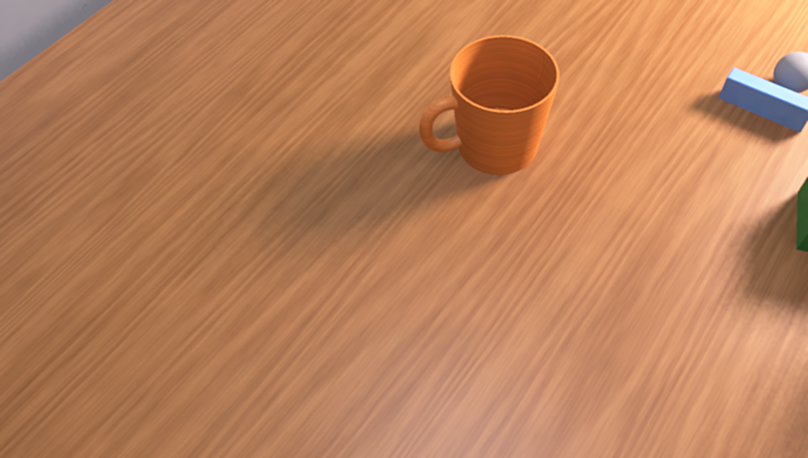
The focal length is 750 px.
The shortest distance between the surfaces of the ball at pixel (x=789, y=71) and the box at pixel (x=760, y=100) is 1.3cm.
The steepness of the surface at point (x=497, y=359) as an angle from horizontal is 0 degrees.
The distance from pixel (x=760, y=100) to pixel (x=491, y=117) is 24.1cm.
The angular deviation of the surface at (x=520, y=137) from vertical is 5 degrees.
